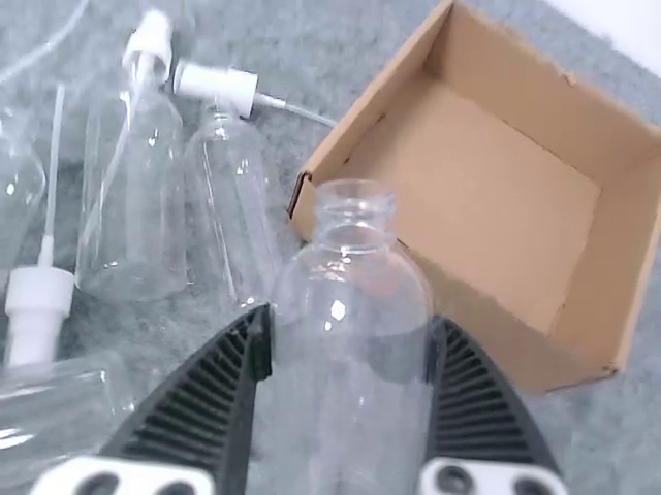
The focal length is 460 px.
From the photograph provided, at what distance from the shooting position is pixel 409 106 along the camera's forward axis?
0.317 meters

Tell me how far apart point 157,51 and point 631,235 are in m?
0.286

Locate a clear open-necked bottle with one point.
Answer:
(351, 310)

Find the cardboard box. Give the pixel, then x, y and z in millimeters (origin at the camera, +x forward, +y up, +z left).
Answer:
(495, 205), at (296, 27, -98)

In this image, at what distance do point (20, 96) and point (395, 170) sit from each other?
0.697 feet

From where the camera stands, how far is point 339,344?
0.385 ft

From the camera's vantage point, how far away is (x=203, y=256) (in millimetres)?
234

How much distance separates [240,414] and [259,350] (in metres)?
0.025

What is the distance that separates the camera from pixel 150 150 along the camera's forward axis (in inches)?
9.71

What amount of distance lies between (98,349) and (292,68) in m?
0.208

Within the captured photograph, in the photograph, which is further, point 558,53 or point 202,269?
point 558,53

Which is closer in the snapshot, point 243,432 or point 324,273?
point 243,432

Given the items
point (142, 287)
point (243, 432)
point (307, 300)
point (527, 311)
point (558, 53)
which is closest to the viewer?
point (243, 432)

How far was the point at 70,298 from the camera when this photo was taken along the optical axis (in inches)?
7.89

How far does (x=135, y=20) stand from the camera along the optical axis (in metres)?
0.297

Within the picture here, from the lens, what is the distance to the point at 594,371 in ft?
0.646

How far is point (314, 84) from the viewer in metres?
0.308

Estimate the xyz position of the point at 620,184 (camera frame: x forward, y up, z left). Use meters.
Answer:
(0.302, 0.042, -0.181)

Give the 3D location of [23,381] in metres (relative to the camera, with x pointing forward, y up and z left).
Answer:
(0.188, -0.054, 0.128)
